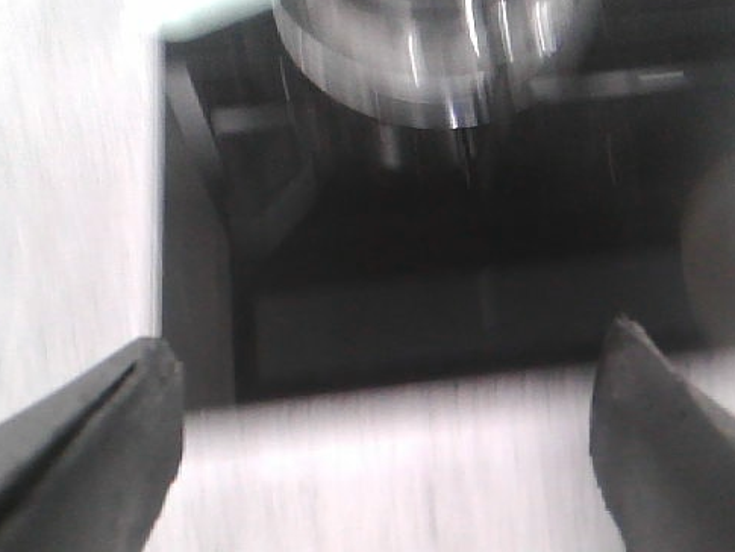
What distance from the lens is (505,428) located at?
311 millimetres

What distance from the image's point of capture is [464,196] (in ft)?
1.140

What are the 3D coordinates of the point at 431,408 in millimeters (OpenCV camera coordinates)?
(27, 55, 314)

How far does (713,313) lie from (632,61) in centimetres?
13.7

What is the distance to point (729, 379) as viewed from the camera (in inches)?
12.41

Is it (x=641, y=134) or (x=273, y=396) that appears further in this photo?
(x=641, y=134)

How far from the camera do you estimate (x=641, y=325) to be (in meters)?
0.323

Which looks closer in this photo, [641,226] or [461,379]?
[461,379]

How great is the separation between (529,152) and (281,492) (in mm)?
191

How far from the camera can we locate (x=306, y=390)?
1.041 ft

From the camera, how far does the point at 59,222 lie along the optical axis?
1.150 ft

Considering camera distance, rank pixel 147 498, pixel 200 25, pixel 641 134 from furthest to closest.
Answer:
pixel 200 25 → pixel 641 134 → pixel 147 498

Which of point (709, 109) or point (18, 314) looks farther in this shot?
point (709, 109)

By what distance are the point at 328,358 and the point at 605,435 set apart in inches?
8.58

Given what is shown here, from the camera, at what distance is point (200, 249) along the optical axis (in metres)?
0.341

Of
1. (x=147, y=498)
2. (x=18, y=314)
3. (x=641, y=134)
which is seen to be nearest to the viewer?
(x=147, y=498)

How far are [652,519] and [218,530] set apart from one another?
0.234 meters

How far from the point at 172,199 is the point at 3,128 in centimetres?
9.5

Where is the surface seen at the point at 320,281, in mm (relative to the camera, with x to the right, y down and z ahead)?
(-21, 2, 334)

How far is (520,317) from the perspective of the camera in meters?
0.326

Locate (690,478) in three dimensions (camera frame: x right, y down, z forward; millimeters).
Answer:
(38, 24, 88)

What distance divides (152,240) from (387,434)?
13.9 cm

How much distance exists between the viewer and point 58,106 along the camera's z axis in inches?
14.73
